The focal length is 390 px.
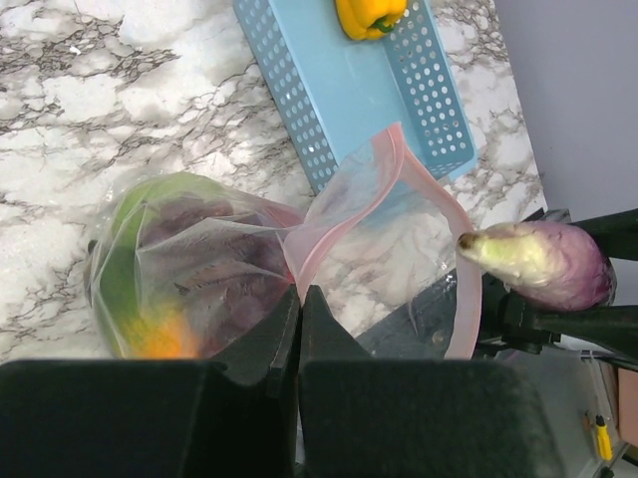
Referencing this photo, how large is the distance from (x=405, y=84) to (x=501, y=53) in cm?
26.2

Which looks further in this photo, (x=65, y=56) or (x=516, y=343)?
(x=516, y=343)

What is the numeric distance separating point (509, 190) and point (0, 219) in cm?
69.8

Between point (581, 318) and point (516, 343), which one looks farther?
point (516, 343)

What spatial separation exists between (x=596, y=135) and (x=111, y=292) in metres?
0.753

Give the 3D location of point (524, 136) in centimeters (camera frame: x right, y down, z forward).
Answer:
(36.6, -19.4, 70.0)

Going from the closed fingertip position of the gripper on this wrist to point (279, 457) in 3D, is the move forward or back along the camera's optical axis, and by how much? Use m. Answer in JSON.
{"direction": "back", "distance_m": 0.083}

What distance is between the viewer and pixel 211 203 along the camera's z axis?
28.1cm

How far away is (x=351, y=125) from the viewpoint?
502 millimetres

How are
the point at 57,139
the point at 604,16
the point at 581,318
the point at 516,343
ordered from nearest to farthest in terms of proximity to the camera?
the point at 581,318
the point at 57,139
the point at 516,343
the point at 604,16

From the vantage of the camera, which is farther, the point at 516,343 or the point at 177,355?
the point at 516,343

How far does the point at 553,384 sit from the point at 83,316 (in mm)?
790

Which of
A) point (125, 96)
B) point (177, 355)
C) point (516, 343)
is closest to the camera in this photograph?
point (177, 355)

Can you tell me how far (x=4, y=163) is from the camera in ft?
1.070

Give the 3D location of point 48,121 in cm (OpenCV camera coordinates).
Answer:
(-24.3, -10.8, 34.2)

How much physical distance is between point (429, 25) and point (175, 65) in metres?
0.300

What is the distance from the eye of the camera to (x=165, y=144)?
39.1 centimetres

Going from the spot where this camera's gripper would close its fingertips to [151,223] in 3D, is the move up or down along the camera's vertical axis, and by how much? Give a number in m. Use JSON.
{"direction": "up", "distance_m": 0.033}

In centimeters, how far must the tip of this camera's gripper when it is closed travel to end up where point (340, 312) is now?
35.5

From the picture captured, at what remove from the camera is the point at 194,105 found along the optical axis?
1.331 feet

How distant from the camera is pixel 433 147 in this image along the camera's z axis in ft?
1.797

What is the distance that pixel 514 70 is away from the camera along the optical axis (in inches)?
27.64

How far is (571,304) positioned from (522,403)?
6.72 inches

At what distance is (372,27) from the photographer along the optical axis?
477 millimetres

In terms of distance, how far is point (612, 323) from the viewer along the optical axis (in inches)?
7.01

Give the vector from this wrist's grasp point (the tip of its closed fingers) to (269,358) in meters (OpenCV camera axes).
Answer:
(-0.004, 0.004, -0.070)

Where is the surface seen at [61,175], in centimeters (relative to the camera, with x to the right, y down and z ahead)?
(-23.4, -6.1, 34.7)
